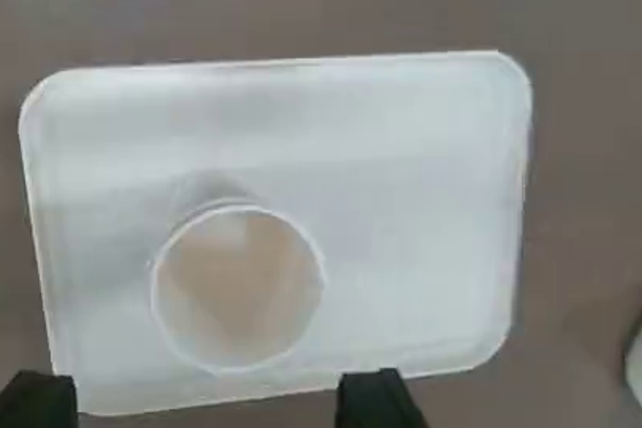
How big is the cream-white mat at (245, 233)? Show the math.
Actual span ≈ 31.1 cm
Edge pixels: (35, 245), (521, 218)
Apparent span = √((521 − 35)² + (245 − 218)²) = 487 px
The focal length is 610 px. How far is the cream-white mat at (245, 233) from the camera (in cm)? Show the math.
Distance = focal length × actual span ÷ apparent span = 610 × 31.1 ÷ 487 = 39.0 cm
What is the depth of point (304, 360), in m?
0.411
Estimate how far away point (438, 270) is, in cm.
40.8
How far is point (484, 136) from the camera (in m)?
0.387
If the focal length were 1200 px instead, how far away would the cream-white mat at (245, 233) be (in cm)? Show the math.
Distance = focal length × actual span ÷ apparent span = 1200 × 31.1 ÷ 487 = 76.6 cm
